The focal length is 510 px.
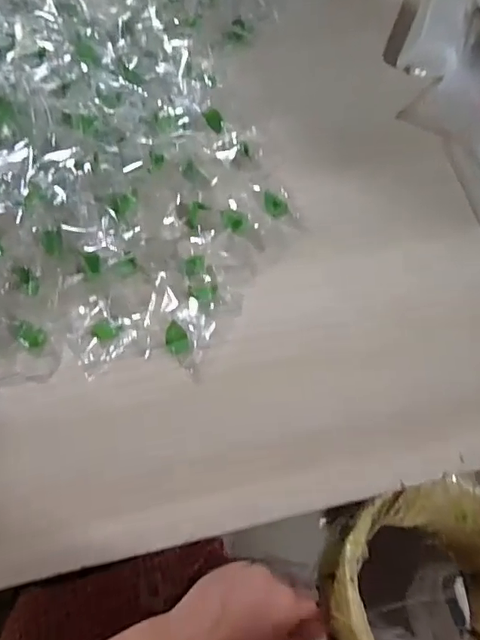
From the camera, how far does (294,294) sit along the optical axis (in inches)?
19.08

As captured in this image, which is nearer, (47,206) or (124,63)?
(47,206)

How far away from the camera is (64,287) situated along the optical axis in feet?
1.490

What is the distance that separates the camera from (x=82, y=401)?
0.433 meters

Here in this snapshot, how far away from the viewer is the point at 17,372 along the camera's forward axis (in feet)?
1.380

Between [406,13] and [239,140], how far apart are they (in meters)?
0.334

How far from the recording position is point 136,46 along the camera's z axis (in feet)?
1.792

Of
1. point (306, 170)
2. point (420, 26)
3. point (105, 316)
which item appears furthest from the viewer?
point (420, 26)

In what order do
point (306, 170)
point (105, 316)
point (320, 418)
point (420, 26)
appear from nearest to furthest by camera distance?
point (105, 316) → point (320, 418) → point (306, 170) → point (420, 26)

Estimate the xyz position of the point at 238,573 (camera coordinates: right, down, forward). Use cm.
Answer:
(-0.1, 18.6, 37.7)

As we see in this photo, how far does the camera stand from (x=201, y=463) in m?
0.473

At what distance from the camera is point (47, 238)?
45.6cm

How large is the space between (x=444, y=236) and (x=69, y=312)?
0.371 m

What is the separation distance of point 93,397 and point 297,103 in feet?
1.310

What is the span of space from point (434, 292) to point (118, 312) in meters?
0.295

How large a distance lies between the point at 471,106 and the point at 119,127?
398 millimetres

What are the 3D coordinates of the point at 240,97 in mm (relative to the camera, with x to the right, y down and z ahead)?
(1, -252, 571)

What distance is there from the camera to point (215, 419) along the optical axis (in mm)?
483

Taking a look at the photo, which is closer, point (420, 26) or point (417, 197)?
point (417, 197)

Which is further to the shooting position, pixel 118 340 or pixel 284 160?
pixel 284 160

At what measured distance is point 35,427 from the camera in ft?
1.329

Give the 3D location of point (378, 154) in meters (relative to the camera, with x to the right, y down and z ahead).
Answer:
(0.151, -0.181, 0.549)

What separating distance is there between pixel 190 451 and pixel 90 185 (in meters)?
0.265
